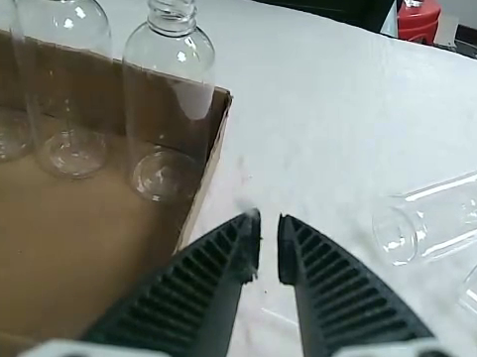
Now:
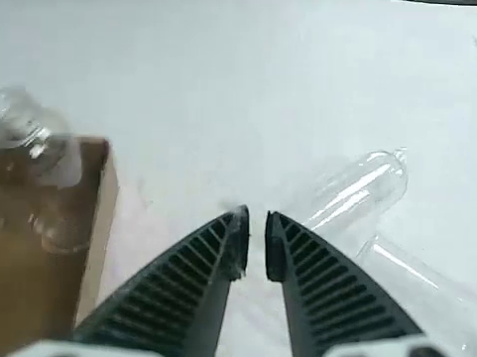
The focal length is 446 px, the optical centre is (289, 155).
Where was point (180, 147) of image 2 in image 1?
[283, 136]
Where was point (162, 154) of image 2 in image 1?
[264, 138]
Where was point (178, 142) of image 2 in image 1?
[281, 132]
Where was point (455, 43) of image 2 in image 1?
out of view
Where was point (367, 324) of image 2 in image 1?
on the gripper
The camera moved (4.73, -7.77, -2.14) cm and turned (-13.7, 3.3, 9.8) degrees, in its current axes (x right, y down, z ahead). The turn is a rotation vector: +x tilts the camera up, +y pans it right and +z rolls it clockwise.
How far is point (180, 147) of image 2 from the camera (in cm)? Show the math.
In image 1: (283, 136)
Lens distortion: small
Corrected for the turn = (283, 136) rotated by (13.7, -3.3, -9.8) degrees = (244, 30)
Parallax in y = 30 - 147 = -117 px
Pixels from centre = 30 - 155 = -125 px
Depth = (focal length × move down - pixels from centre × move ahead) / parallax = (446 × (-7.77) - (-125) × (-2.14)) / (-117) = (-3465.42 - 267.5) / (-117) = -3732.92 / (-117) = 31.9 cm
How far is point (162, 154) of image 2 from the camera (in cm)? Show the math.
In image 1: (264, 138)
Lens distortion: small
Corrected for the turn = (264, 138) rotated by (13.7, -3.3, -9.8) degrees = (225, 35)
Parallax in y = 35 - 154 = -119 px
Pixels from centre = 35 - 155 = -120 px
Depth = (focal length × move down - pixels from centre × move ahead) / parallax = (446 × (-7.77) - (-120) × (-2.14)) / (-119) = (-3465.42 - 256.8) / (-119) = -3722.22 / (-119) = 31.3 cm
